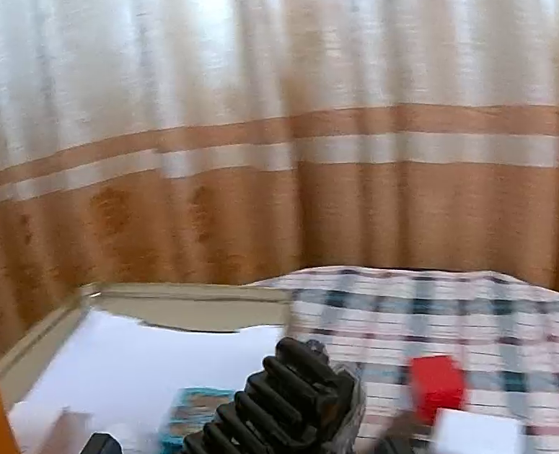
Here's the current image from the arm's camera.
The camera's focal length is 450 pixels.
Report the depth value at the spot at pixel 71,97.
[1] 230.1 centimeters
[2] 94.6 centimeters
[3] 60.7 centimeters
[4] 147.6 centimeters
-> 3
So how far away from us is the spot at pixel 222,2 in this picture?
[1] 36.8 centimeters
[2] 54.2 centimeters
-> 2
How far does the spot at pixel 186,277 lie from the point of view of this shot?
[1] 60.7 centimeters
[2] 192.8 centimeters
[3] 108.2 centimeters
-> 1
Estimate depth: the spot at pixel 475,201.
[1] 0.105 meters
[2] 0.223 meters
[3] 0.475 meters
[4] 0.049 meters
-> 3
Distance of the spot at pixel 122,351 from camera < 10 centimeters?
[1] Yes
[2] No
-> 2
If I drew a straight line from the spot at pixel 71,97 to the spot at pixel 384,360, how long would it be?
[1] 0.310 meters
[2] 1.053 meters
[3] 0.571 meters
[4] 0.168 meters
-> 3
